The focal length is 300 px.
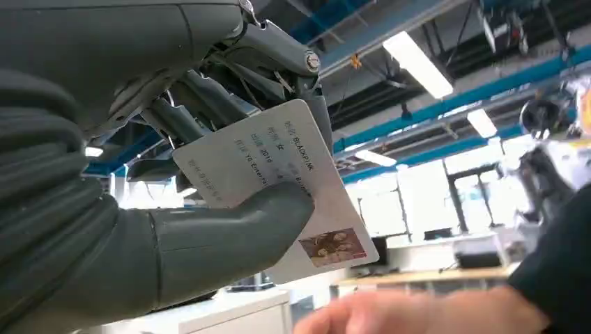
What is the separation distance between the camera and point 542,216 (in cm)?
149.4
